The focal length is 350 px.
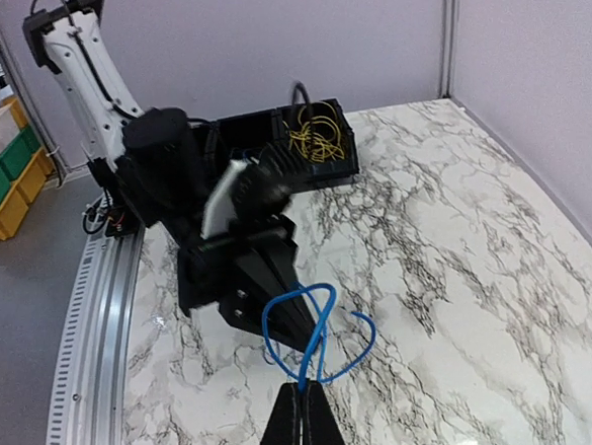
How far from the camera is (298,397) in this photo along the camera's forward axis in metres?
0.089

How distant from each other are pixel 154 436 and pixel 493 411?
14.84 inches

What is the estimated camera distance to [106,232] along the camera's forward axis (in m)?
0.572

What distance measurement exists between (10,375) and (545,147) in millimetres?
993

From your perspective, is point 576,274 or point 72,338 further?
point 72,338

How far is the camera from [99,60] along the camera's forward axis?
29.3 centimetres

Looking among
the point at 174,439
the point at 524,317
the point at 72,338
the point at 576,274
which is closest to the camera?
the point at 174,439

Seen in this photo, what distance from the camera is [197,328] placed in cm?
42.5

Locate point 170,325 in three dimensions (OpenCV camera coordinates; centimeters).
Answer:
(-16.8, 13.8, 43.3)

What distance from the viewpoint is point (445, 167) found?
58.6 centimetres

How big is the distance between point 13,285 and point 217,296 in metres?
0.567

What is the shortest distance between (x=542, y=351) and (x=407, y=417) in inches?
7.40

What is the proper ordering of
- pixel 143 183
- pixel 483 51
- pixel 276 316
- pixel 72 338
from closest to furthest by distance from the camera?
pixel 276 316 → pixel 143 183 → pixel 72 338 → pixel 483 51

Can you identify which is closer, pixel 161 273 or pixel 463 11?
pixel 161 273

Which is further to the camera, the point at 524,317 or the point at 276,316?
the point at 524,317

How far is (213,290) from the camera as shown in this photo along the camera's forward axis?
0.815ft

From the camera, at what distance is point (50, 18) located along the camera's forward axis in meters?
0.255

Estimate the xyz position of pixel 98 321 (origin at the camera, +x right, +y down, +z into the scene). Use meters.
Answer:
(-0.295, 0.148, 0.451)

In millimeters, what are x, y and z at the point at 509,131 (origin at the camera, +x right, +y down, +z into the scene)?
(441, -188, 612)

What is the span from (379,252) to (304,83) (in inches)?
19.08

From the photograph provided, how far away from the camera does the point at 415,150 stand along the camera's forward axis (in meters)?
0.634

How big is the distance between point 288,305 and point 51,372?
16.64 inches

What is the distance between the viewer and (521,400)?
0.968 ft
